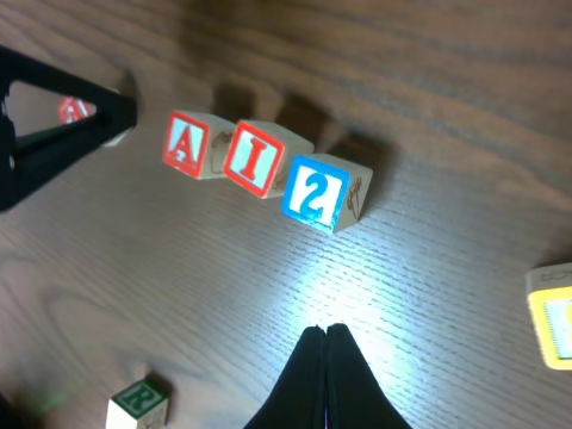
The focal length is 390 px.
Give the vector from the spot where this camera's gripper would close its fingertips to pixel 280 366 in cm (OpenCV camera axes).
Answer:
(-1.1, 6.0, 14.6)

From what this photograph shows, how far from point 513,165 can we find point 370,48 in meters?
0.085

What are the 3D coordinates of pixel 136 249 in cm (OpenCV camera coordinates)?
(-11.0, 2.6, 29.7)

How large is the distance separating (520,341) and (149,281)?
9.60 inches

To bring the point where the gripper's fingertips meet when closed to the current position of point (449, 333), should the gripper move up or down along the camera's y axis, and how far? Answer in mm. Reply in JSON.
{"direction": "down", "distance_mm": 23}

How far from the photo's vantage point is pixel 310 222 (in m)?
0.178

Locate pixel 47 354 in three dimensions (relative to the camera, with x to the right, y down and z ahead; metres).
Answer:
(-0.230, 0.136, 0.395)

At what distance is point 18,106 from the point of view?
0.353 metres

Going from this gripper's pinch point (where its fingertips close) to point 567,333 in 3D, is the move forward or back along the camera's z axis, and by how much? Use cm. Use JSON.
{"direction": "forward", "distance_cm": 3.4}

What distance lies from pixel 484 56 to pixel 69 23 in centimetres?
29.2

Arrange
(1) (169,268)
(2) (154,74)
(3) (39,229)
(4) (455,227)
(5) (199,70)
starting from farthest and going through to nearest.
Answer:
1. (3) (39,229)
2. (1) (169,268)
3. (2) (154,74)
4. (5) (199,70)
5. (4) (455,227)

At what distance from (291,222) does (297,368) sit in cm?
15.3

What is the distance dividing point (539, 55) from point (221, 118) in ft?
0.546

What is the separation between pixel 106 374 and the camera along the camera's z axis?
34.5 cm

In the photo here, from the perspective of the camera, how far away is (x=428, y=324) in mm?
186

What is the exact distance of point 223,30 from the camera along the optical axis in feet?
0.740

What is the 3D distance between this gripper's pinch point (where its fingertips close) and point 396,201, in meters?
0.110

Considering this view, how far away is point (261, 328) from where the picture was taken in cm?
24.4

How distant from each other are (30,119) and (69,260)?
12.4 cm

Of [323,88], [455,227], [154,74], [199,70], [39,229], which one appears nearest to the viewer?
[455,227]

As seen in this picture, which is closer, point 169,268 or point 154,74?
point 154,74

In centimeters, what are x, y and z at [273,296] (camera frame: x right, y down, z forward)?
(-0.7, 4.9, 23.5)

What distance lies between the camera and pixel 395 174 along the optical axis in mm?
184

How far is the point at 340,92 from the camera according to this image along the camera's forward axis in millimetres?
193

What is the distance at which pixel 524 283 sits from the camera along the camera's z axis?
0.160 meters

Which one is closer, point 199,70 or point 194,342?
point 199,70

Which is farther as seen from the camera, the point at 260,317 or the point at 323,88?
the point at 260,317
